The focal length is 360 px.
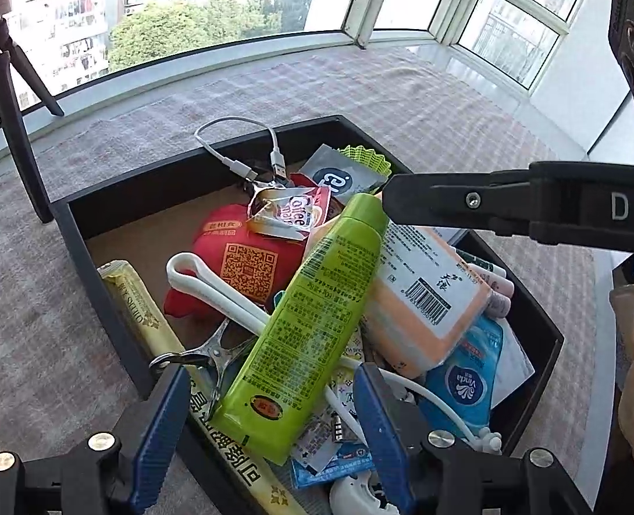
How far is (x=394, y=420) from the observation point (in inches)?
3.17

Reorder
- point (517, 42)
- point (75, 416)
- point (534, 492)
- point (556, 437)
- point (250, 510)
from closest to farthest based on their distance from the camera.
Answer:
point (534, 492)
point (250, 510)
point (75, 416)
point (556, 437)
point (517, 42)

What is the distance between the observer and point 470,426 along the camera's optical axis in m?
0.208

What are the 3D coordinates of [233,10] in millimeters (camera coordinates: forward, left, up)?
(471, 121, 407)

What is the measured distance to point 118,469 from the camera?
0.198ft

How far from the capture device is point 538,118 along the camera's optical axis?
1.021m

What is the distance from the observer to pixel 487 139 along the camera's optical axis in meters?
0.639

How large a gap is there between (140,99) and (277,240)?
0.313 m

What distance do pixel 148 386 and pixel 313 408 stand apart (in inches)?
3.42

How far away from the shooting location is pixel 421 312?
0.656 feet

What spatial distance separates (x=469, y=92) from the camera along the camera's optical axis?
82.4cm

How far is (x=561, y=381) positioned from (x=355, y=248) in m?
0.325

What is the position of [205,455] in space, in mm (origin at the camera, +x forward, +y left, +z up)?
(150, 53, -98)

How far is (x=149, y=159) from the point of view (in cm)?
32.9

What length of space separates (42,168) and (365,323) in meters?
0.344

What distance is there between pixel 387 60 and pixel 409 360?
0.787 meters

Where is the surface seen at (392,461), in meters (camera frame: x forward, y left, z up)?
(0.071, -0.018, -0.046)

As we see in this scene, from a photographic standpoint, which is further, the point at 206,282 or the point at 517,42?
the point at 517,42

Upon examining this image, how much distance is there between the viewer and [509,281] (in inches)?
11.36

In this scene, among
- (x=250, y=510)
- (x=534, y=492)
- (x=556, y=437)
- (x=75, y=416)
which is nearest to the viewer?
(x=534, y=492)

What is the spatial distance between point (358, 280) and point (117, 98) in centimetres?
39.0

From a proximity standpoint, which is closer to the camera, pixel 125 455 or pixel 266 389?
pixel 125 455

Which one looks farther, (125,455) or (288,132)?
(288,132)
